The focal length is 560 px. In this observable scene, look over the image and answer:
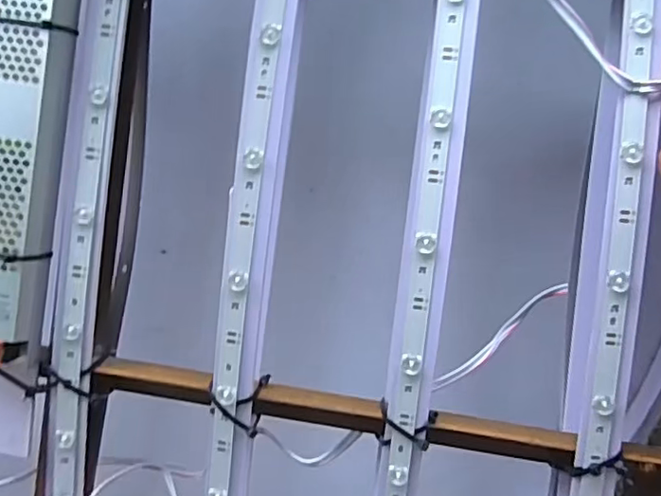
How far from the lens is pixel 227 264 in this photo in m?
0.360

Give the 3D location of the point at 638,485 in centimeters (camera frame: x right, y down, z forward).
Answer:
(21.4, 16.2, 39.2)

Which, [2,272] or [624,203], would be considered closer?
[624,203]

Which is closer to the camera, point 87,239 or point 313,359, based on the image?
point 87,239

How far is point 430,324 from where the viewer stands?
351 mm

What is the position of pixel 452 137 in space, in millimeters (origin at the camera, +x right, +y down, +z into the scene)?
(75, -68, 332)

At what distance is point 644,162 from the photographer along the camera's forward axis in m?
0.317

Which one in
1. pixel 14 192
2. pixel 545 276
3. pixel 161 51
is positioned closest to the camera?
pixel 14 192

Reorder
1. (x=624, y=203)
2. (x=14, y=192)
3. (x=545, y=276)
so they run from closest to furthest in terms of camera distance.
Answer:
(x=624, y=203)
(x=14, y=192)
(x=545, y=276)

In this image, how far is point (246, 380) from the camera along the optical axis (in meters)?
0.373

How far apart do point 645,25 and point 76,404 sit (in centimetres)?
43.5

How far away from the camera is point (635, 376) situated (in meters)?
0.458

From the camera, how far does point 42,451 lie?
1.329 feet

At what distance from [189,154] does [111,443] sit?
0.292m

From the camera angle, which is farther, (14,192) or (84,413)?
(84,413)

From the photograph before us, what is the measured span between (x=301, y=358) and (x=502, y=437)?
0.172 metres

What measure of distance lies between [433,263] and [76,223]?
9.04 inches

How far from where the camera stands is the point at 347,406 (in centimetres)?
38.3

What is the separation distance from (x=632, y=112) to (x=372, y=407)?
24.8 cm

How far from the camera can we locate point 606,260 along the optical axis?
0.331 metres

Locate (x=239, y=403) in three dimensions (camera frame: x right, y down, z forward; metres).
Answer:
(-0.058, 0.099, 0.379)

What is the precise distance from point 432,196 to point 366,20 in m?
0.170

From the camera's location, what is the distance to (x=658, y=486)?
380mm
